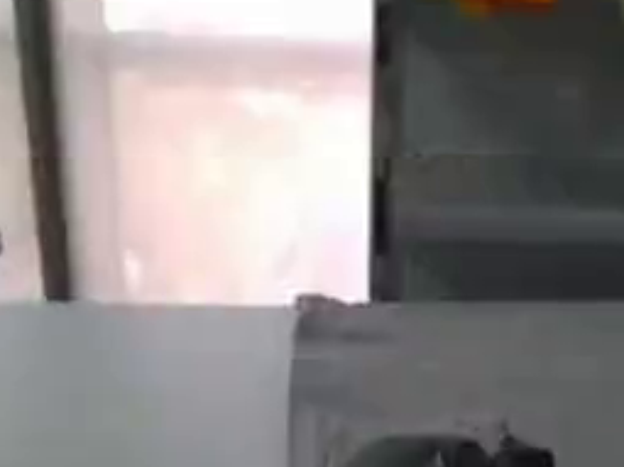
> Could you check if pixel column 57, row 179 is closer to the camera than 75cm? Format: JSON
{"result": false}
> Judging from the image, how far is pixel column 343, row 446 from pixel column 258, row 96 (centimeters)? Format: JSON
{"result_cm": 135.0}
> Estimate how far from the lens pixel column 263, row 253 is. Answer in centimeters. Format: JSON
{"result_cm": 177.6}
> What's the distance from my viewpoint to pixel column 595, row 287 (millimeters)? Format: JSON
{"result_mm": 1482}
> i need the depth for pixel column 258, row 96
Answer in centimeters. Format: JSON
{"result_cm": 169.3}
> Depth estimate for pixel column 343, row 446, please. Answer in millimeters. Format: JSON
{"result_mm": 403}
